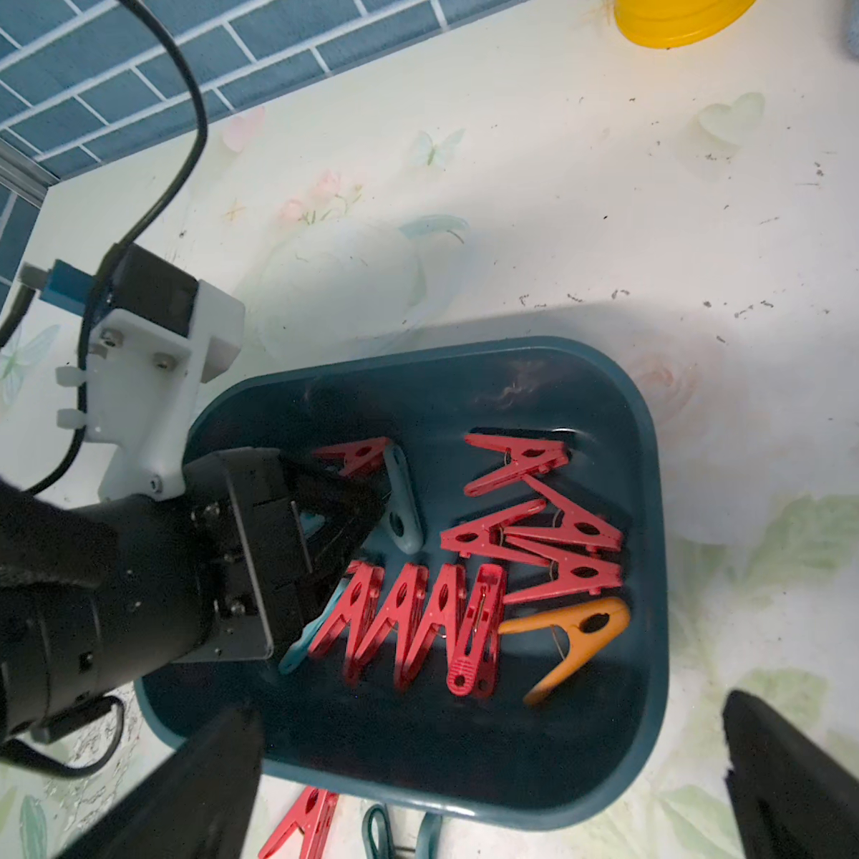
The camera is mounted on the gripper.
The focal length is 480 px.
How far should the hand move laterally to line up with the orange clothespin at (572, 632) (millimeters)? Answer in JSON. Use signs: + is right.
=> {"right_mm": 41}
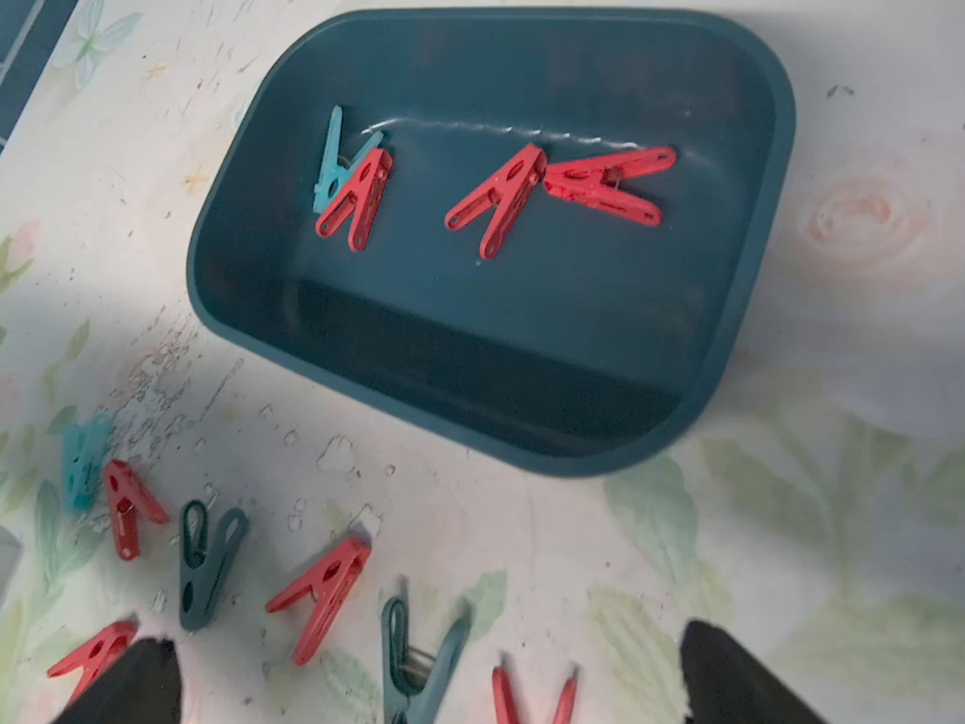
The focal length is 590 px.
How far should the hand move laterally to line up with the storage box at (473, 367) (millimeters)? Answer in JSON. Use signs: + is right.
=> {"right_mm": 27}
